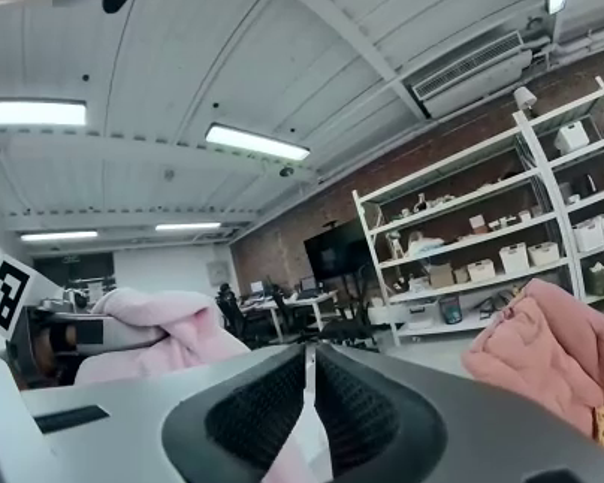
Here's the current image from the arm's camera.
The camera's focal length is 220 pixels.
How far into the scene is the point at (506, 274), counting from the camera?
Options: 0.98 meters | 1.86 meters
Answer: 1.86 meters
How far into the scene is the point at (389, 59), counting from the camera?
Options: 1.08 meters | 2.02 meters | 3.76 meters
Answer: 2.02 meters
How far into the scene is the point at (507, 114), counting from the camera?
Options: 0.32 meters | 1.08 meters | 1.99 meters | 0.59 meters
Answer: 1.99 meters
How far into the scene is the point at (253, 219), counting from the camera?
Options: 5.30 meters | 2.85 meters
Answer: 5.30 meters
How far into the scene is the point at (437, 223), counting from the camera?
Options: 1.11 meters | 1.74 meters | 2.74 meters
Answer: 2.74 meters
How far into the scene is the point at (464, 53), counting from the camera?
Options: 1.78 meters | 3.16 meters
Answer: 1.78 meters
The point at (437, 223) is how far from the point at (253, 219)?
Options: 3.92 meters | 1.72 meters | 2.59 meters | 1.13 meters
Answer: 3.92 meters
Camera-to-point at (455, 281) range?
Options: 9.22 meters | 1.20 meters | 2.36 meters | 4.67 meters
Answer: 2.36 meters
